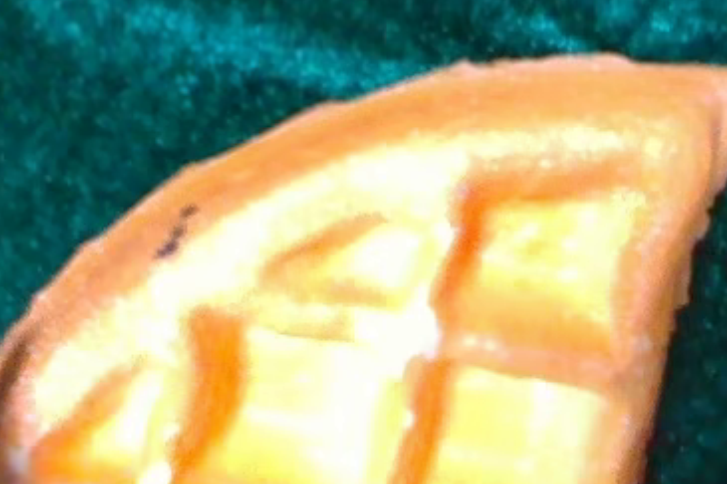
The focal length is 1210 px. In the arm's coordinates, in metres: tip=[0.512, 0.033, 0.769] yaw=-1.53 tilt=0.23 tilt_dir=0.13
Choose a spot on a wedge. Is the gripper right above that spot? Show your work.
Wedge: at (407, 315)
Going straight down, the gripper lands at: (415, 399)
Offset right in the picture ≈ -0.001 m
Offset up in the picture ≈ 0.009 m
Picture right, in the arm's axes = (cos(yaw), sin(yaw)) = (cos(-1.53), sin(-1.53)) = (0.041, -0.999)
Picture up, in the arm's axes = (-sin(yaw), cos(yaw)) = (0.999, 0.041)
Move = offset right × picture right + offset up × picture up = -0.001 × (0.041, -0.999) + 0.009 × (0.999, 0.041) = (0.009, 0.001) m
New position = tip + move = (0.512, 0.033) + (0.009, 0.001) = (0.521, 0.034) m
Distance to move = √(0.009² + 0.001²) = 0.009 m
Lined up (within 0.02 m)? 0.009 < 0.02, so yes
